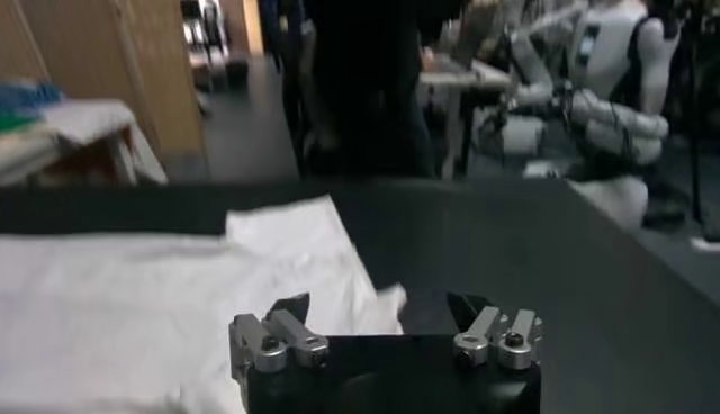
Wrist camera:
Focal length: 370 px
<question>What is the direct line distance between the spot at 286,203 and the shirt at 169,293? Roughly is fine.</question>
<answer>276mm</answer>
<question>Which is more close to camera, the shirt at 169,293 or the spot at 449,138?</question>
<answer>Going with the shirt at 169,293.</answer>
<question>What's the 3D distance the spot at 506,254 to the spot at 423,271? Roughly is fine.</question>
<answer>Just about 128mm.</answer>
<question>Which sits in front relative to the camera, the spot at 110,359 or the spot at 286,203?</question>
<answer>The spot at 110,359 is closer.</answer>
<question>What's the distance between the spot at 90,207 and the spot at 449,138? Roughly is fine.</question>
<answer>About 1299mm, straight-line.</answer>
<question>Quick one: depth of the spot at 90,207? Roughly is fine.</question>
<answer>About 730mm.</answer>
